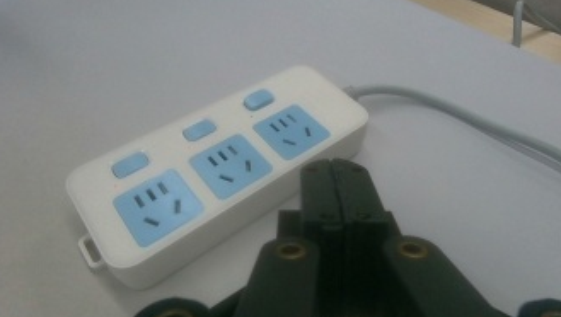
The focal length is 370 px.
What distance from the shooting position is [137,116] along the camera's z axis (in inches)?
10.50

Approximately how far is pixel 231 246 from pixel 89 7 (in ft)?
0.944

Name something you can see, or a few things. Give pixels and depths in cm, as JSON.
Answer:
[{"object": "blue switches", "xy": [198, 130], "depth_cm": 21.9}]

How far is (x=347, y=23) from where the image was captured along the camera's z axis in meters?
0.352

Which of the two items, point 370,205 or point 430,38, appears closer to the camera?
point 370,205

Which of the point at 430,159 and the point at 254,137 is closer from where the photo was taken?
the point at 254,137

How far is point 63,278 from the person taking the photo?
19.2 cm

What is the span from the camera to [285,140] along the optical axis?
8.45 inches

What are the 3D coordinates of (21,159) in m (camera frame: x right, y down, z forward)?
(-0.164, 0.001, 0.241)

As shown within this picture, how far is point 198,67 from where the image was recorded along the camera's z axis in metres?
0.304

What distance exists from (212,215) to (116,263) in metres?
0.047

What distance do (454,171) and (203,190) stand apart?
0.533 ft

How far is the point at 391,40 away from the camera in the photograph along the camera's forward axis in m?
0.337

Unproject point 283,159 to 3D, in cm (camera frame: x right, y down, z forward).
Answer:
(0.2, 0.1, 20.6)

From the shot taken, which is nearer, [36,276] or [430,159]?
[36,276]

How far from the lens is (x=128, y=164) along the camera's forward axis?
20.2 centimetres

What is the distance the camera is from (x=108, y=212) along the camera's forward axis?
183 mm
